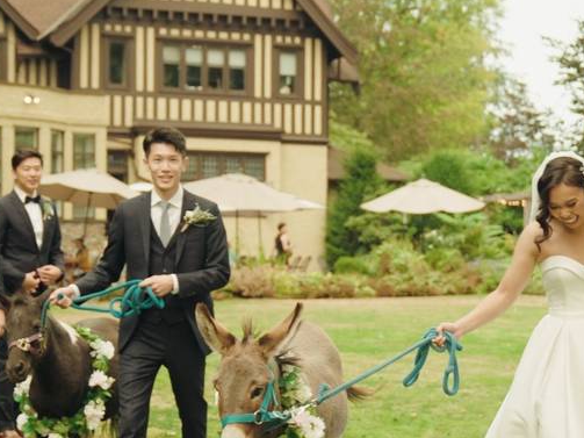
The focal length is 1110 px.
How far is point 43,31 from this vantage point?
1418 inches

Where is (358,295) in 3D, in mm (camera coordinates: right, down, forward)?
(1788, 2076, 30100)

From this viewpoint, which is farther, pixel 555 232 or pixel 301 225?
pixel 301 225

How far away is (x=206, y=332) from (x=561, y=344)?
2.12 metres

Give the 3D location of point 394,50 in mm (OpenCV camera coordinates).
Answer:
(4974, -8211, 54759)

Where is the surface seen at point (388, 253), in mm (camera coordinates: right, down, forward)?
(2949, 1071, 34170)

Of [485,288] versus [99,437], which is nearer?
[99,437]

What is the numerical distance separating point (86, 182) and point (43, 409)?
67.3ft

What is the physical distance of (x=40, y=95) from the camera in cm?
3408

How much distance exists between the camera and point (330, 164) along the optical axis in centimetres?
4156

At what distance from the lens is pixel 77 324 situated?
9005 millimetres

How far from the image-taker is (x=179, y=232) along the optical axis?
25.1 ft

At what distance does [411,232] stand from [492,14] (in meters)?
25.2

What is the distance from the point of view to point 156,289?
23.3ft

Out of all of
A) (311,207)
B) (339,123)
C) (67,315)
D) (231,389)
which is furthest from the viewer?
(339,123)

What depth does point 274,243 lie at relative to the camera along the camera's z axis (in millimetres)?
37001

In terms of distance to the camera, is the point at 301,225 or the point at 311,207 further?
the point at 301,225

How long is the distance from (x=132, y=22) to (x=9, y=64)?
13.8 feet

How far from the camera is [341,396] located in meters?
7.70

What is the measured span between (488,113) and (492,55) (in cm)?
972

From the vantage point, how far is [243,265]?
31.3 m

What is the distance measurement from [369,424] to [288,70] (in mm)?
27841

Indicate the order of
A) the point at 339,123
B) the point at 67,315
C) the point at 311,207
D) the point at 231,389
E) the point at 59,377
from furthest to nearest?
the point at 339,123
the point at 311,207
the point at 67,315
the point at 59,377
the point at 231,389
